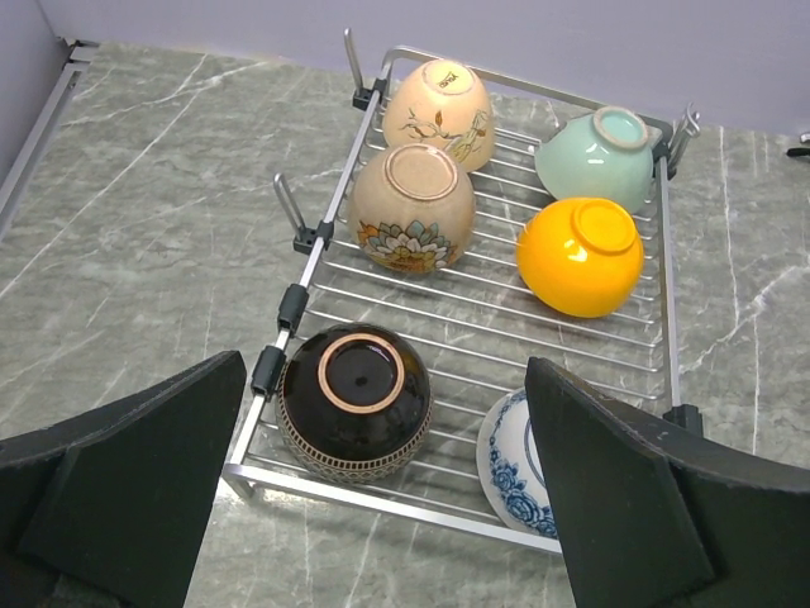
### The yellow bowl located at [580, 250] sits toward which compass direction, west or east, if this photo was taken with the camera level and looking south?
West

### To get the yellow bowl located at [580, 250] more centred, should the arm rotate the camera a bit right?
Yes

